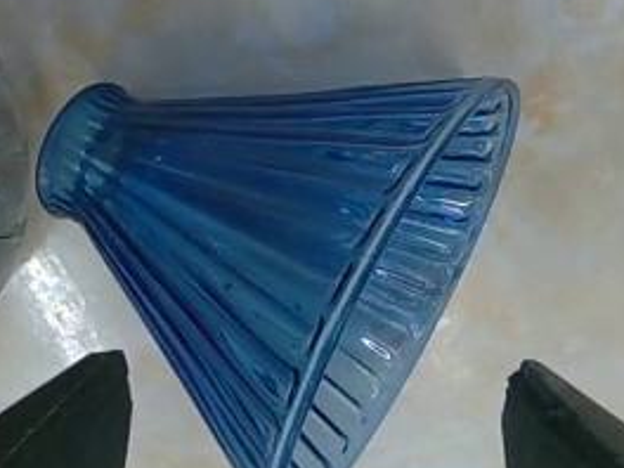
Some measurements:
Range to the point at column 339, row 291? Tell me briefly.
13.6 cm, roughly.
From the camera's point of view, is the point at column 88, row 109 or the point at column 183, row 403 farther away? Answer in a sentence.
The point at column 183, row 403 lies farther out.
From the viewpoint of this shot, is the point at column 235, row 100 under 30 cm away? True or false?
true
Depth estimate for the point at column 180, row 76, please. Answer in a sentence.
That's 20.9 cm.
